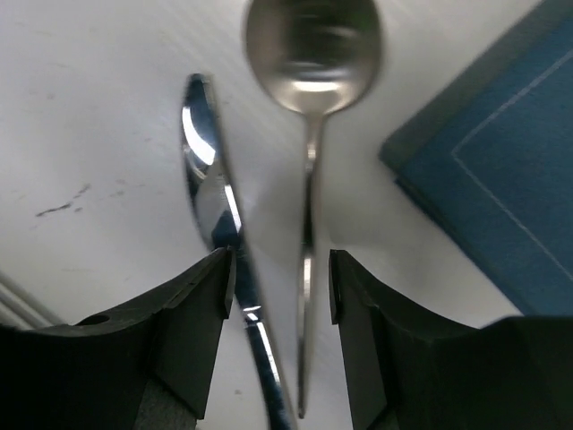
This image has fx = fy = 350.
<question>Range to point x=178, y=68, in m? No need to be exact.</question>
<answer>0.14 m</answer>
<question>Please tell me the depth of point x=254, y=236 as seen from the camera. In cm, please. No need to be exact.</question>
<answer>16 cm</answer>
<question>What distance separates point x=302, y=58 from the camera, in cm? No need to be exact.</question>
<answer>12 cm</answer>
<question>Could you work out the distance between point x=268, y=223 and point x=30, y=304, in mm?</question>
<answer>160 mm</answer>
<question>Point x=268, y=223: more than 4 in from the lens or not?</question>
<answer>Yes</answer>
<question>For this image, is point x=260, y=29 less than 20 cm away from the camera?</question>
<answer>Yes</answer>
